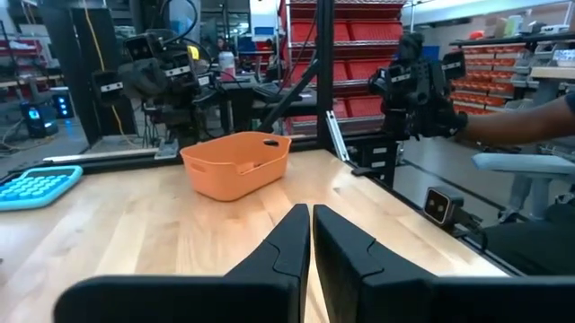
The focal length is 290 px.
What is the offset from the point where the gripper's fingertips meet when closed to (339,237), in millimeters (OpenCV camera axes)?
(3, 1, -31)

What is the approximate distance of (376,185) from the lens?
577mm

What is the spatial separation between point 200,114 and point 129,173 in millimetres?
211

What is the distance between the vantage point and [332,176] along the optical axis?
622mm

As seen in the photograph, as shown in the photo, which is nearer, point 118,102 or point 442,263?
point 442,263

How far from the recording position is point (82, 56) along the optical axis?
328.9 cm

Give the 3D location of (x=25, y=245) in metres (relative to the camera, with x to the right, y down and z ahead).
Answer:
(-0.371, 0.113, 0.404)

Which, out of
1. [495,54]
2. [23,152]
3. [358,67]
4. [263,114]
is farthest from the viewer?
[23,152]

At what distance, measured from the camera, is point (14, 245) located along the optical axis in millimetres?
405

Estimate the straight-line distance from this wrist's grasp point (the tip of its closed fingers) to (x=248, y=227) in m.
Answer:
0.346

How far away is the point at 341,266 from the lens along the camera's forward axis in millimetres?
75

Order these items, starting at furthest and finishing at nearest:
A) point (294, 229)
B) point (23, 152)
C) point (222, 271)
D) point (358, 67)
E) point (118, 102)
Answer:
1. point (23, 152)
2. point (358, 67)
3. point (118, 102)
4. point (222, 271)
5. point (294, 229)

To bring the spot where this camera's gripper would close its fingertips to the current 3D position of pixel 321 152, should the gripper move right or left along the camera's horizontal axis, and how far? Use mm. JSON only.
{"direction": "right", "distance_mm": 73}

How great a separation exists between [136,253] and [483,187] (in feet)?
8.554

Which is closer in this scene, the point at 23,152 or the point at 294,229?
the point at 294,229

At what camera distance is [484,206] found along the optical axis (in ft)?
6.734

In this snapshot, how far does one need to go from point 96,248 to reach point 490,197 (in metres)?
2.478

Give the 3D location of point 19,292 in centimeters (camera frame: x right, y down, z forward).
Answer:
(-30.1, 14.2, 32.2)

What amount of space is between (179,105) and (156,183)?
0.609 feet

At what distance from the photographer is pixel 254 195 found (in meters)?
0.544

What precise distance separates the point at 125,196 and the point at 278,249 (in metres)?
0.575

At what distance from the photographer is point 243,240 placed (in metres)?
0.409

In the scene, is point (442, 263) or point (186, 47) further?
point (186, 47)

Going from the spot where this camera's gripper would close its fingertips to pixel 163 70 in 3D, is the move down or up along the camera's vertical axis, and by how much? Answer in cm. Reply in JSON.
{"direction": "up", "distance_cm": 19.0}

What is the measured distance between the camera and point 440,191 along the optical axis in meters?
0.429

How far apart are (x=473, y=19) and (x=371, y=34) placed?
2.563 m

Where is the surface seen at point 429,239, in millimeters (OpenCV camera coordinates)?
(192, 103, 401)
